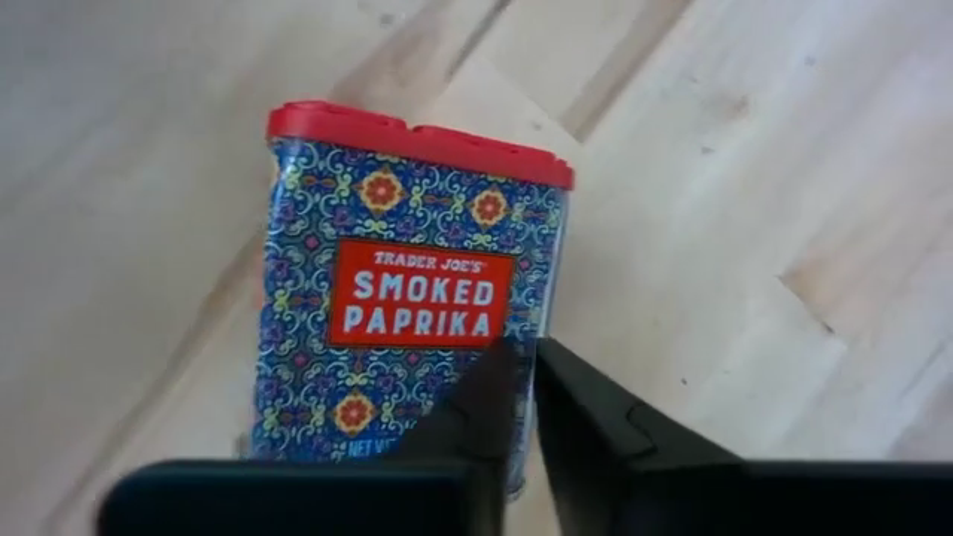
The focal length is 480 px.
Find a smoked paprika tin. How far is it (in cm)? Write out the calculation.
Location: (419, 210)
Endpoints: (265, 276), (546, 313)
Span in the image = √((546 − 265)² + (313 − 276)²) = 283 px
Actual span ≈ 5.8 cm
Depth = focal length × actual span / span in the image = 480 × 5.8 / 283 = 9.8 cm
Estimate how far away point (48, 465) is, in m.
0.131
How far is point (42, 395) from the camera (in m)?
0.128
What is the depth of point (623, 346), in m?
0.157
